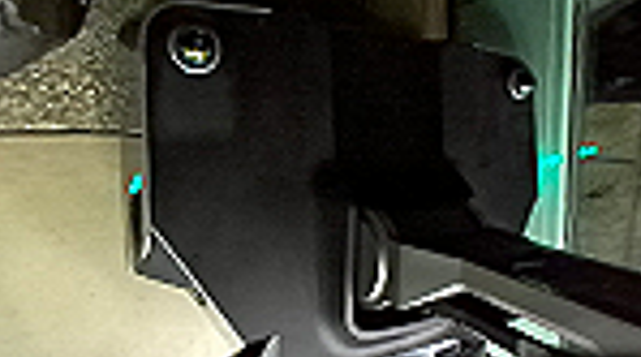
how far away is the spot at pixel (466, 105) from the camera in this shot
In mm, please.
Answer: 598 mm, roughly.
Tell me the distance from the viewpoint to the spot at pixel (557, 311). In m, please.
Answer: I'd say 0.296 m.
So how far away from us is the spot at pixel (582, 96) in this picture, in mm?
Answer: Its depth is about 734 mm.
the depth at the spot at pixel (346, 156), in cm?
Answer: Approximately 49.2 cm.
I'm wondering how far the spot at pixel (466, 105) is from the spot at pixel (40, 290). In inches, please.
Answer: Just about 29.3 in.
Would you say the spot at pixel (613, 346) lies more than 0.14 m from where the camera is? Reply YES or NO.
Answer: YES
